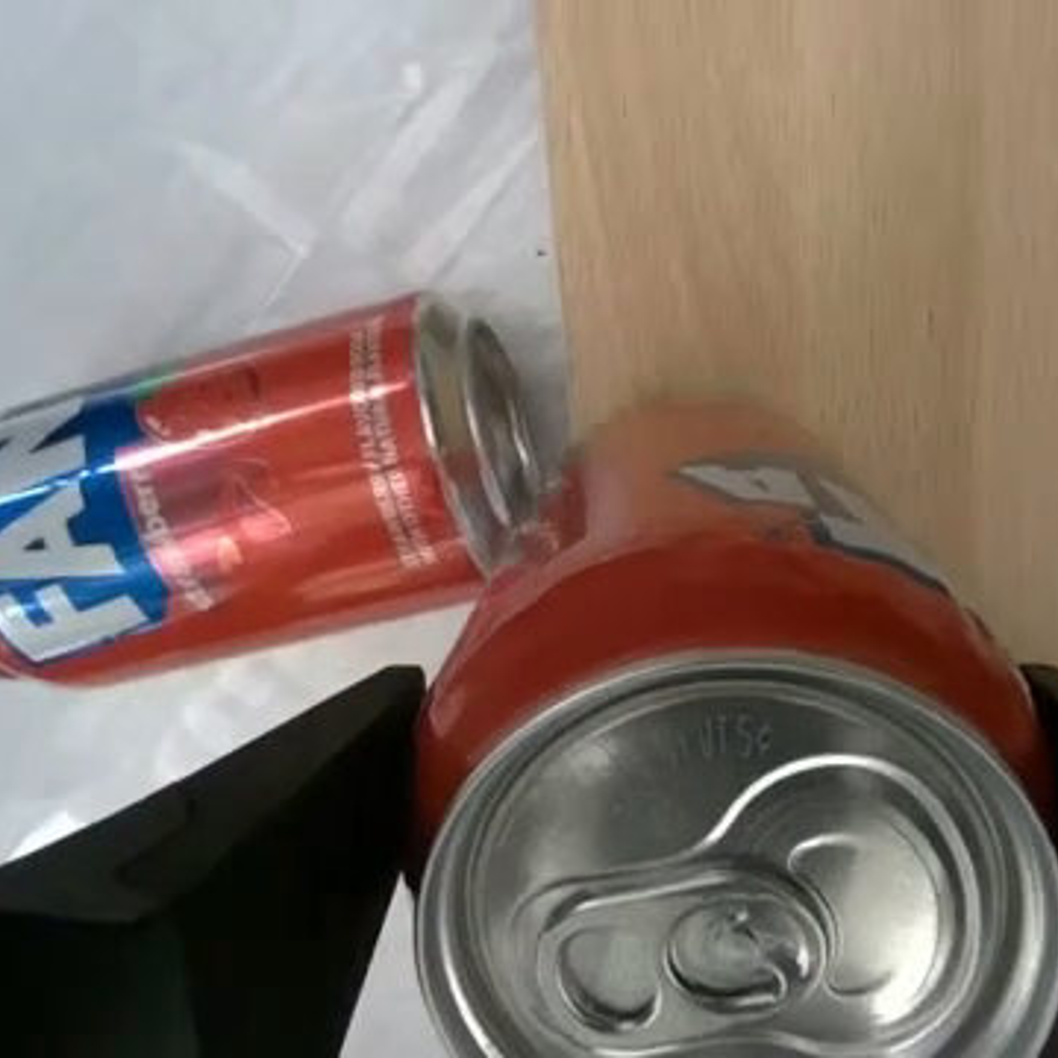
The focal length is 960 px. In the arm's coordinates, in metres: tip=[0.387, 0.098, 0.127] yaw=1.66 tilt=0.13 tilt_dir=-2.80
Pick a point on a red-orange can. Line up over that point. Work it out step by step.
Red-orange can: at (742, 677)
Spot straight below the gripper: (704, 705)
Gap right in the picture ≈ 0.001 m
Gap up in the picture ≈ 0.015 m
Picture right, in the arm's axes = (cos(yaw), sin(yaw)) = (cos(1.66), sin(1.66)) = (-0.089, 0.996)
Picture up, in the arm's axes = (-sin(yaw), cos(yaw)) = (-0.996, -0.089)
Move = gap right × picture right + gap up × picture up = 0.001 × (-0.089, 0.996) + 0.015 × (-0.996, -0.089) = (-0.015, 0.000) m
Goal = tip + move = (0.387, 0.098) + (-0.015, 0.000) = (0.372, 0.098) m
Length of the move = √((-0.015)² + 0.000²) = 0.015 m
Lined up already (within 0.02 m)? 0.015 < 0.02, so yes
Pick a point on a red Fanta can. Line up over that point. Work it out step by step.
Red Fanta can: at (213, 530)
Spot straight below the gripper: (704, 705)
Gap right in the picture ≈ -0.088 m
Gap up in the picture ≈ 0.006 m
Picture right, in the arm's axes = (cos(yaw), sin(yaw)) = (cos(1.66), sin(1.66)) = (-0.089, 0.996)
Picture up, in the arm's axes = (-sin(yaw), cos(yaw)) = (-0.996, -0.089)
Move = gap right × picture right + gap up × picture up = -0.088 × (-0.089, 0.996) + 0.006 × (-0.996, -0.089) = (0.002, -0.088) m
Goal = tip + move = (0.387, 0.098) + (0.002, -0.088) = (0.389, 0.010) m
Length of the move = √(0.002² + (-0.088)²) = 0.088 m
Lined up already (within 0.02 m)? 0.088 ≥ 0.02, so no
